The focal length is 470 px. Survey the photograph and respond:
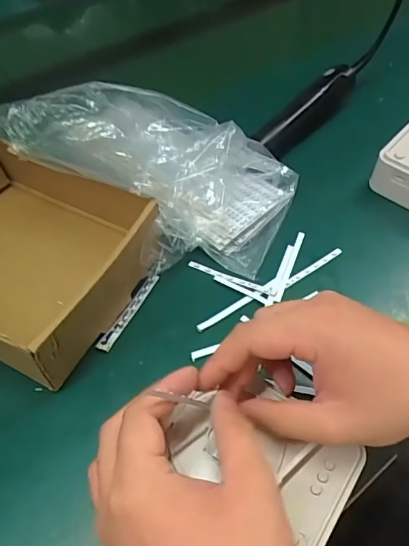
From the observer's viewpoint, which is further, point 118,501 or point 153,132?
point 153,132

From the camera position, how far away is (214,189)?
1.477ft

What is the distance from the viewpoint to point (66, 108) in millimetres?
426

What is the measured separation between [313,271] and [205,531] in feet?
0.927

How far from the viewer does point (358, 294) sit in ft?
1.401

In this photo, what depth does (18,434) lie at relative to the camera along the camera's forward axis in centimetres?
35.3

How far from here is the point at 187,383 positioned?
279 millimetres

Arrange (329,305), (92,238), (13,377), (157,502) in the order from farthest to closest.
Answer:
1. (92,238)
2. (13,377)
3. (329,305)
4. (157,502)

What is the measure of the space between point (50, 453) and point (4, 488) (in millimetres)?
37

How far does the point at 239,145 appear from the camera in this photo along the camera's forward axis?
48.0cm

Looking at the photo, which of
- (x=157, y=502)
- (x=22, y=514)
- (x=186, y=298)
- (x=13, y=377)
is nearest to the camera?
(x=157, y=502)

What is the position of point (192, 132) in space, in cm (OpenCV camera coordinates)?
(-1.2, -14.5, 48.8)

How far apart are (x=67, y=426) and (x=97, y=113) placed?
10.93 inches

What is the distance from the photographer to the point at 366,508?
361 mm

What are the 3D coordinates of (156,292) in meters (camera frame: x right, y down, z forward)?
(-0.044, 0.018, 0.432)

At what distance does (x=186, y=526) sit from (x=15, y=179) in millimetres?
419

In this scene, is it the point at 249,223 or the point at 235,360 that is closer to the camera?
the point at 235,360

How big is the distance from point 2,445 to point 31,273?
6.42 inches

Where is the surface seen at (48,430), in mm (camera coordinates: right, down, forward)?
(-118, 120, 355)

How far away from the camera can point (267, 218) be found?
1.553 ft

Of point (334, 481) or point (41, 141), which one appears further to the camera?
point (41, 141)

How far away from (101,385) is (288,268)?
0.658 feet

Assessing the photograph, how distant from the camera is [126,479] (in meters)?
0.220
